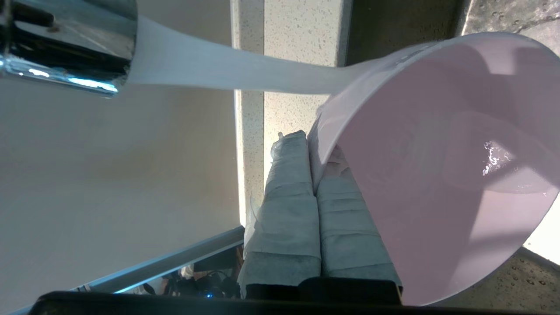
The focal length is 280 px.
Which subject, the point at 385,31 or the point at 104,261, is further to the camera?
the point at 104,261

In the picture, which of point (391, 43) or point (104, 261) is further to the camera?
point (104, 261)

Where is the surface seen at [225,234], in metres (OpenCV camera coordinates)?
(-0.115, 0.159, 0.584)

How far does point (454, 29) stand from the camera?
0.402 meters

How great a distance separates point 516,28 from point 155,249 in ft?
2.132

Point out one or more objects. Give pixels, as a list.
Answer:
- water (228, 70)
- spout (65, 43)

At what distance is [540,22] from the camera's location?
341mm

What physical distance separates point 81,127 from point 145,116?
81mm

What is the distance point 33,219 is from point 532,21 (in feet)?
2.322

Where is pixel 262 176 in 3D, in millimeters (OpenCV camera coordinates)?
(-35, 33, 515)

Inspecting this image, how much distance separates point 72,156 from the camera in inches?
15.32

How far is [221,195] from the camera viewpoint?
1.746 ft

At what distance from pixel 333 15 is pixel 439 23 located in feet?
0.569

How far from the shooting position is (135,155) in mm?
433

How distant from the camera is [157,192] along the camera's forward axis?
0.473 metres

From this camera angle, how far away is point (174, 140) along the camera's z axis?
0.453 metres

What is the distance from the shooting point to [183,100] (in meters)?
0.440
